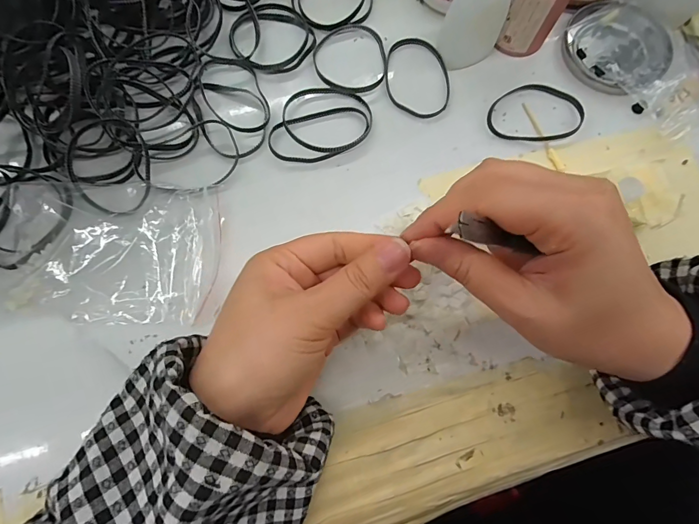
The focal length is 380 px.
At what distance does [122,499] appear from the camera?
0.151m

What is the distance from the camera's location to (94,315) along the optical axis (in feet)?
0.745

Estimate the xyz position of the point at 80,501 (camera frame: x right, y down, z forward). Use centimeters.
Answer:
(-10.5, 9.3, 14.7)

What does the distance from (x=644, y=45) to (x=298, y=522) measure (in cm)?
41.2

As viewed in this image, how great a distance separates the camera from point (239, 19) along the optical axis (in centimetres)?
29.7

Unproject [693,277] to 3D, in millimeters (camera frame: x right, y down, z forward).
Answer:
(172, 8, 190)

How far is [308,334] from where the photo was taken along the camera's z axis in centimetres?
16.7

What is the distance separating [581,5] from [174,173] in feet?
1.125

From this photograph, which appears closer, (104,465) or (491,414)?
(104,465)

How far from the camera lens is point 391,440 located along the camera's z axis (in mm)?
222

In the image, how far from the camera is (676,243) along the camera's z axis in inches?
10.43

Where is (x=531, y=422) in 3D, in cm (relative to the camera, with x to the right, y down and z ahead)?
(11.1, 9.8, 23.2)

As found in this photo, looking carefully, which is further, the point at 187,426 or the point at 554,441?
the point at 554,441

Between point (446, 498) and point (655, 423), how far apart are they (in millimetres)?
115

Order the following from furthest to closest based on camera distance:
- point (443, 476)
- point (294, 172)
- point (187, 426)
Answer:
point (294, 172)
point (443, 476)
point (187, 426)

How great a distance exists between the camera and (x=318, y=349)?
16.9 centimetres

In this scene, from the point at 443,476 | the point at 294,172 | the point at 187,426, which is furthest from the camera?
the point at 294,172

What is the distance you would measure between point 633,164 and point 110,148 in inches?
13.93

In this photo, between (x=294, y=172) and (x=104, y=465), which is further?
(x=294, y=172)

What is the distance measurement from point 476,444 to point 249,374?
151 mm

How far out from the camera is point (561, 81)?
28.8 cm

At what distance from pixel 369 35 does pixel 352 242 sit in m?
0.194

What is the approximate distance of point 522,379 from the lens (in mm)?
238
